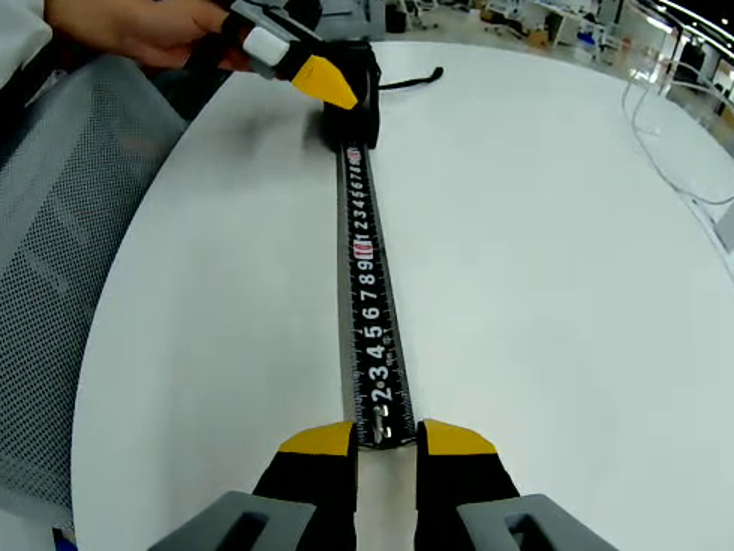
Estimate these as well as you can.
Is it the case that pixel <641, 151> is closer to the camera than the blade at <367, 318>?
no
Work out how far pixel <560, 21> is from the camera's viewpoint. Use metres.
Somewhere near 2.379 metres.
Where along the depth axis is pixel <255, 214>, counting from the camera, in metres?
The depth is 0.215 metres.
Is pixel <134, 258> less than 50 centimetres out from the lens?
yes
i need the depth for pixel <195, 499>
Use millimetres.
Close to 113 millimetres.
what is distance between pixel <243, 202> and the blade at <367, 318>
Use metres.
I'd say 0.141 metres.
